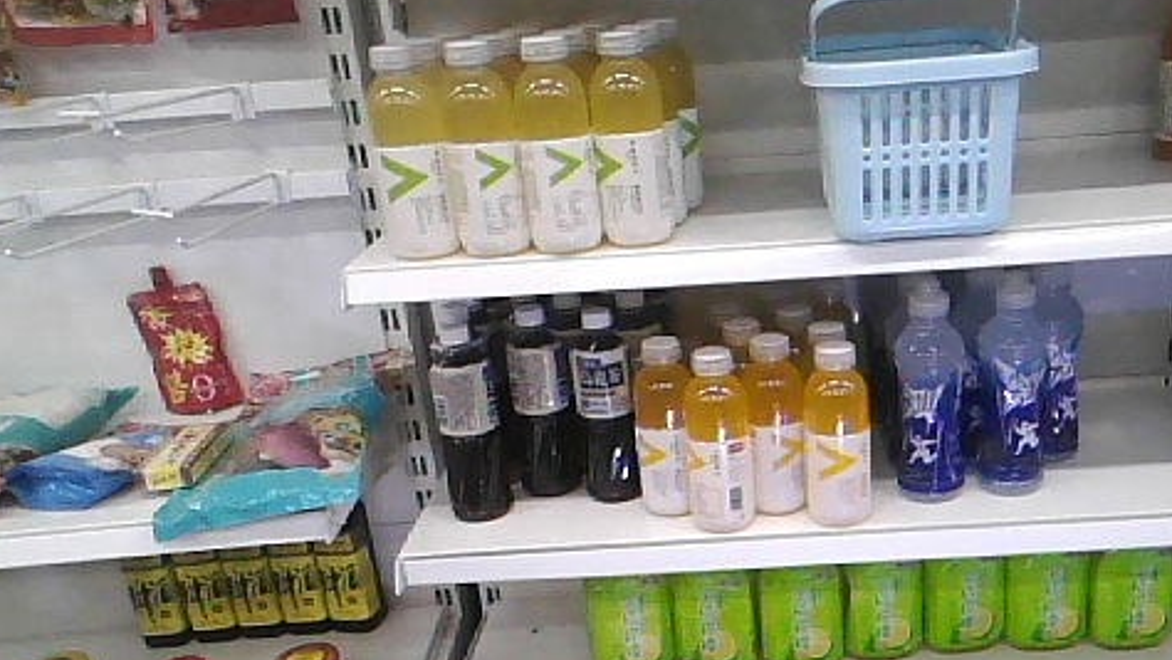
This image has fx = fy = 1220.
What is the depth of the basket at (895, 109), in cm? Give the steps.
True size ≈ 17.1 cm
Edges: (816, 114), (1019, 102)
Size in the image = √((1019 - 816)² + (114 - 102)²) = 203 px
Distance from the camera = focal length · true size / size in the image = 1220 · 17.1 / 203 = 102.8 cm
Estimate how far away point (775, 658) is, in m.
1.47
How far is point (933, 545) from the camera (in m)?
1.24
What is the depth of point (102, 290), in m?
1.46
